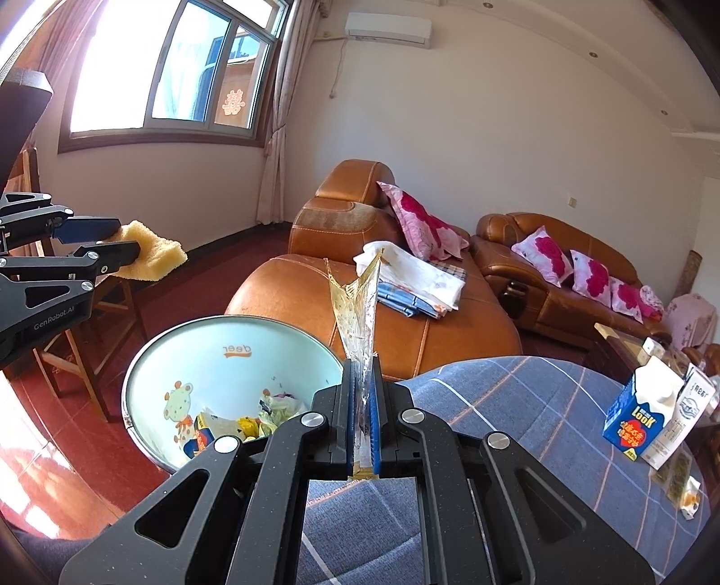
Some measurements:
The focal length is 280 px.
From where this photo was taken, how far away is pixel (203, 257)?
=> Depth: 1.88 meters.
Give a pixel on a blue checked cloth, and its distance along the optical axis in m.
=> (518, 405), 0.24 meters
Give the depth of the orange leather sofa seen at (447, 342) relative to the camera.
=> 0.79 meters from the camera.
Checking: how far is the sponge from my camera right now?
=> Around 0.15 meters.
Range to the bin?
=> The camera is 0.28 meters from the bin.
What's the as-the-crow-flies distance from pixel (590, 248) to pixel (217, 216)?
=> roughly 3.27 meters
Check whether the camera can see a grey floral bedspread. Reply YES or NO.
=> NO
